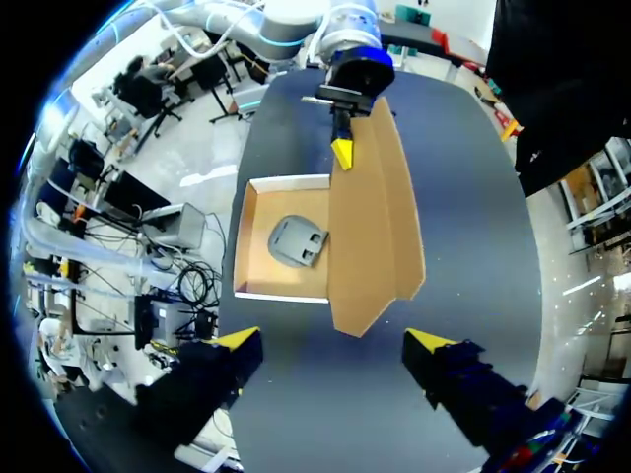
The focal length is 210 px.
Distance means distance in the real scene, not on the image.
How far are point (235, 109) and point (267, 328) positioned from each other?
1985 mm

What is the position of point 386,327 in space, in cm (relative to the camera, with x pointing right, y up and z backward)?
(9.0, -11.8, -30.2)

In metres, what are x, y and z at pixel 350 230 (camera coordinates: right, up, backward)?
(0.024, 0.026, -0.237)

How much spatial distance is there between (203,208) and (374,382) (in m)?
1.438

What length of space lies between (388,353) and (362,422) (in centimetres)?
13.9

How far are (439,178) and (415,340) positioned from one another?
0.377 m

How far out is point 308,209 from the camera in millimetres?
352

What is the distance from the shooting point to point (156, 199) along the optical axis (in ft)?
3.543

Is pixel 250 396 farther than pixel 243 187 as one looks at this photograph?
No

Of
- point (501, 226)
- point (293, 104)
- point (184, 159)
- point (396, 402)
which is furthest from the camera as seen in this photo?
point (184, 159)

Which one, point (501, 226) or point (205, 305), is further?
point (205, 305)

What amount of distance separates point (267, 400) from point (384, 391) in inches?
7.83

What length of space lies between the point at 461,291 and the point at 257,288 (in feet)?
1.157

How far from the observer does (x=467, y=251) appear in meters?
0.321

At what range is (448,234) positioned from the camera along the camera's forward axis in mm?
331

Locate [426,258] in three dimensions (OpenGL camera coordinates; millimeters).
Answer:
(163, -10, -323)

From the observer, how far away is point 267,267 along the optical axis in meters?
0.333

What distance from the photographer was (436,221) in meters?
0.337

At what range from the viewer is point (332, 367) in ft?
0.955

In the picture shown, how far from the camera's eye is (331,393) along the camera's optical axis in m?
0.280

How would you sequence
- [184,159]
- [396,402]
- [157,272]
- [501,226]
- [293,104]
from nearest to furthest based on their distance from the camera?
[396,402] → [501,226] → [293,104] → [157,272] → [184,159]

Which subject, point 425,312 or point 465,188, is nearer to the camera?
point 425,312

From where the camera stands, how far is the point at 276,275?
32.9 centimetres
